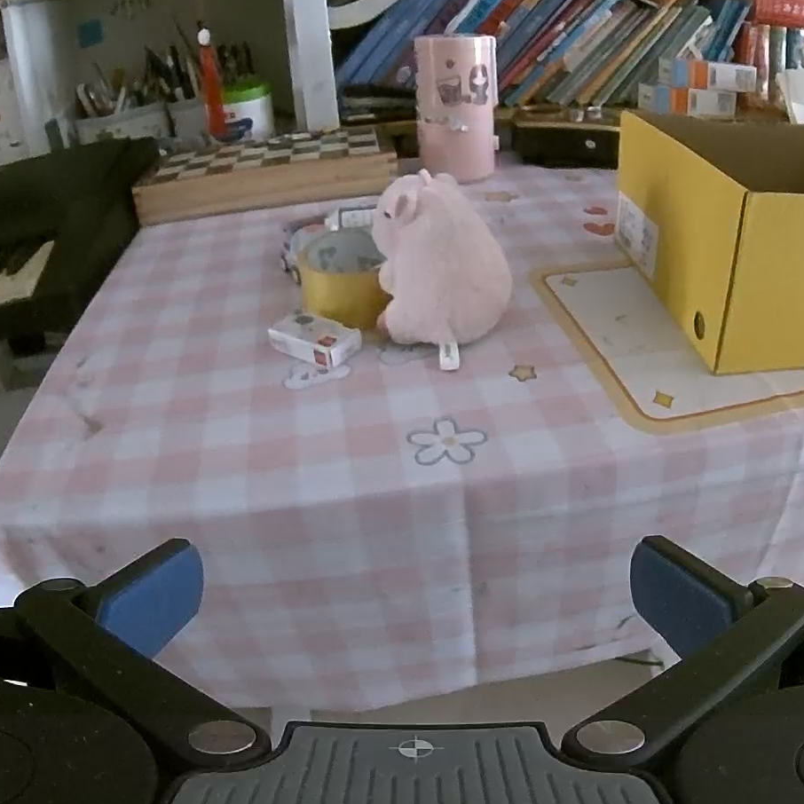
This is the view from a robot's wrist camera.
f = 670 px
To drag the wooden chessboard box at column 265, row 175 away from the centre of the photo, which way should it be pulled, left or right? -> Left.
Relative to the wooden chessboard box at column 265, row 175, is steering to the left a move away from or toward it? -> Toward.
